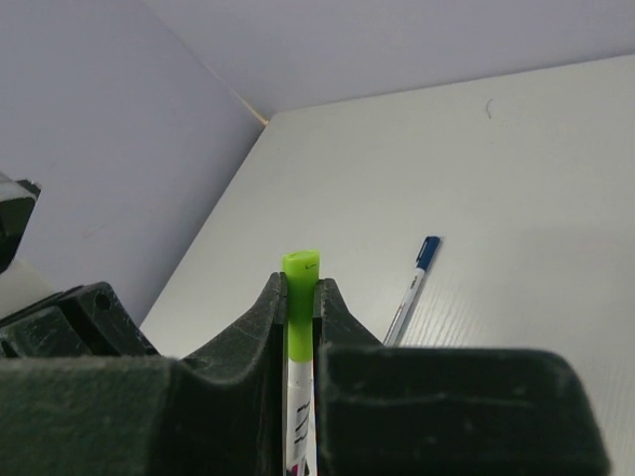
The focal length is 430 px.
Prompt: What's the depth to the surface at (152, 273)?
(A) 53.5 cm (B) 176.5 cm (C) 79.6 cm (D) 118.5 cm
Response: C

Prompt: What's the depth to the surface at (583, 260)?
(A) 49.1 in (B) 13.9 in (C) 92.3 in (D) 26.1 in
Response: B

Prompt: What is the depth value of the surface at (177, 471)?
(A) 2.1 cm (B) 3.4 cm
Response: B

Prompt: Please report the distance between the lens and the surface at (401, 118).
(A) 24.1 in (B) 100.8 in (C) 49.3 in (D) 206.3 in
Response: A

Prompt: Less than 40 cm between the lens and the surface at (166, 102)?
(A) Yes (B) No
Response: B

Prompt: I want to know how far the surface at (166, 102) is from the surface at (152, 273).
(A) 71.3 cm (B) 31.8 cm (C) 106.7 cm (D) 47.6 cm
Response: B

